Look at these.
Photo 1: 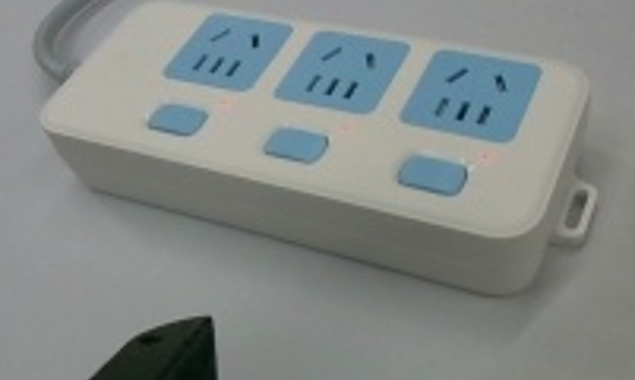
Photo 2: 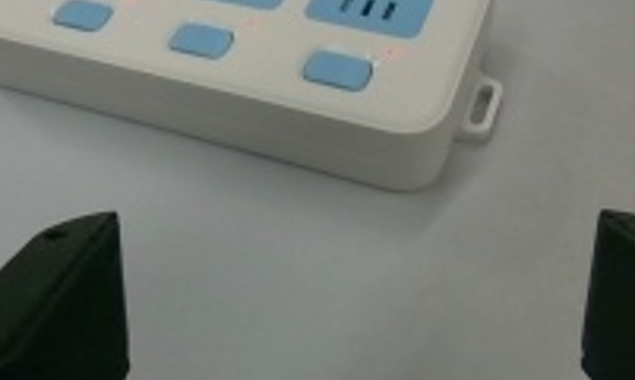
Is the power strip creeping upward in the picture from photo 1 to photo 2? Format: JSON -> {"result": "yes"}
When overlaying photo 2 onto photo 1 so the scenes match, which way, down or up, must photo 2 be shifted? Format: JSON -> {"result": "down"}
